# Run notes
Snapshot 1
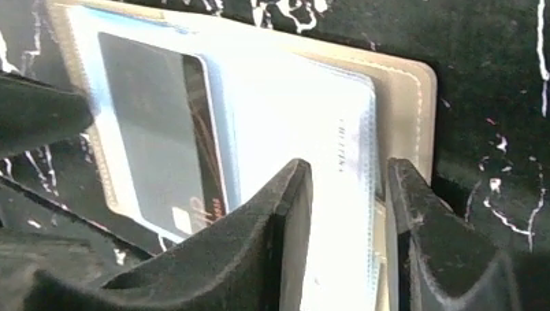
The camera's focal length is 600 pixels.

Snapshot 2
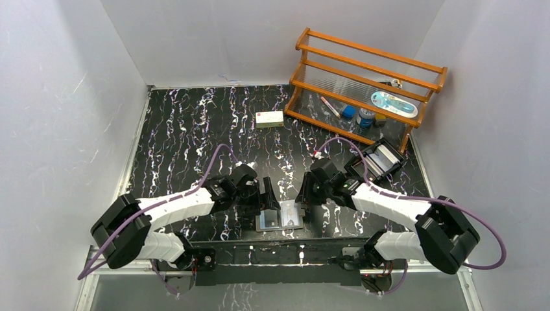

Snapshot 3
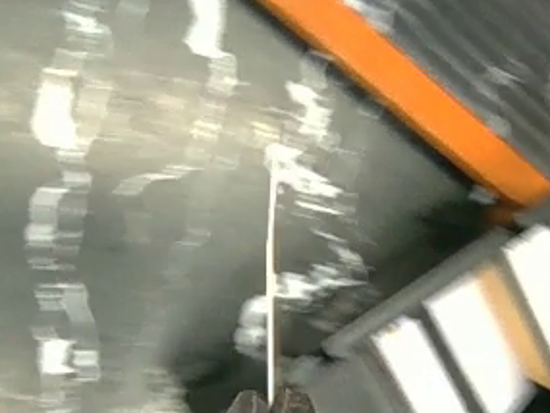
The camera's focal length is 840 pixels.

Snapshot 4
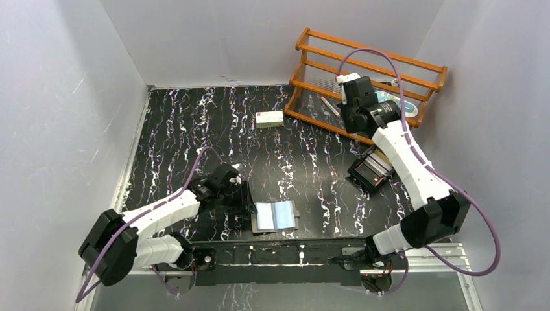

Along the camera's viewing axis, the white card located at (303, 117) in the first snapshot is 0.182 meters out.
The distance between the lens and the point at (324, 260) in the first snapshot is 0.214 meters.
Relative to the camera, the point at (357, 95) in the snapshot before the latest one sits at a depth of 0.383 meters.
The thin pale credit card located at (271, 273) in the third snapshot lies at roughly 0.372 meters from the camera.
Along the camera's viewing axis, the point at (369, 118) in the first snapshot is 0.171 meters out.
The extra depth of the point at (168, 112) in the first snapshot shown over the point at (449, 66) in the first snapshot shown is 0.069 meters.
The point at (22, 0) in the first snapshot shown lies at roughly 0.272 meters from the camera.
